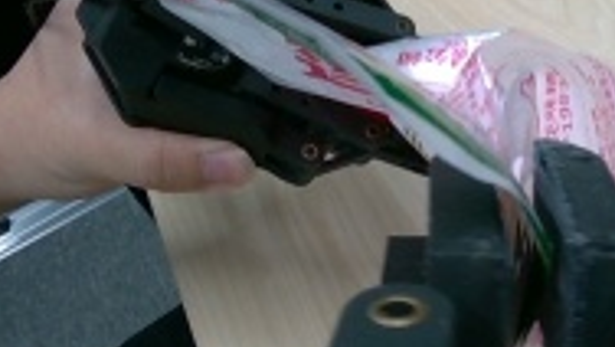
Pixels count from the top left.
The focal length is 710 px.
> Estimate the camera's range to pixel <178, 83>.
Roughly 22.3 centimeters.
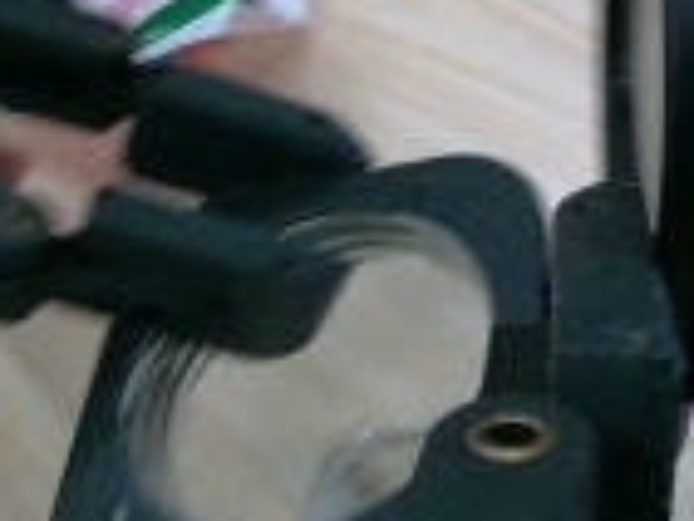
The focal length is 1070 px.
> Estimate the camera's range to pixel <268, 518>.
Roughly 24.9 centimeters.
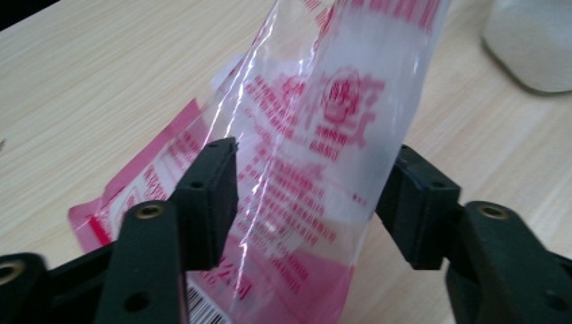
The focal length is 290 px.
> Estimate the camera's range to pixel <487, 51>.
Roughly 20.1 centimeters.
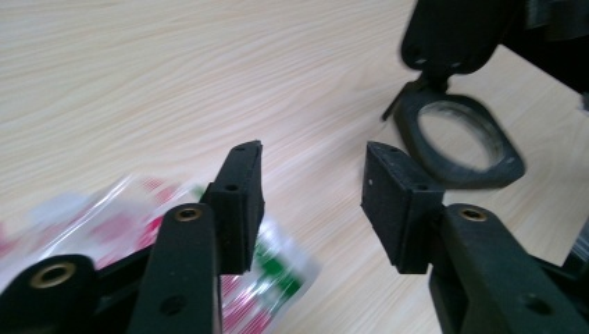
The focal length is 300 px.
> Estimate the camera's range to pixel <296, 196>.
Roughly 24.1 centimeters.
